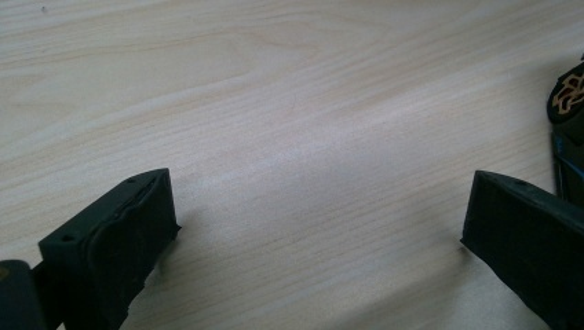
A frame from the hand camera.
<question>How far does the spot at <378, 87> lie from the point of view of this shot?
Options: 127 millimetres | 246 millimetres</question>
<answer>127 millimetres</answer>
<question>Along the viewing direction, how far away is the spot at <335, 113>?
Options: 174 millimetres | 361 millimetres | 120 millimetres | 250 millimetres</question>
<answer>120 millimetres</answer>
<question>Say whether the spot at <123, 286> is located less than 100 millimetres from the camera that shot this.
Options: No | Yes</question>
<answer>Yes</answer>
<question>Report the point-to-point distance between the spot at <452, 114> and the spot at <335, 113>.
Options: 48 millimetres | 30 millimetres</question>
<answer>48 millimetres</answer>
<question>Work out how far the spot at <557, 314> is from the camera's viewpoint.
Options: 63 millimetres | 98 millimetres</question>
<answer>63 millimetres</answer>
<question>How long would a straight line from the spot at <123, 286> to the spot at <378, 87> be?
Options: 113 millimetres | 223 millimetres</question>
<answer>113 millimetres</answer>
<question>Which has the lower depth value, the spot at <380, 264> or the spot at <452, 114>?
Options: the spot at <380, 264> | the spot at <452, 114></question>
<answer>the spot at <380, 264></answer>
<question>Using depth, how far is the spot at <380, 264> from the spot at <557, 314>?
Options: 42 millimetres | 30 millimetres | 61 millimetres | 87 millimetres</question>
<answer>42 millimetres</answer>
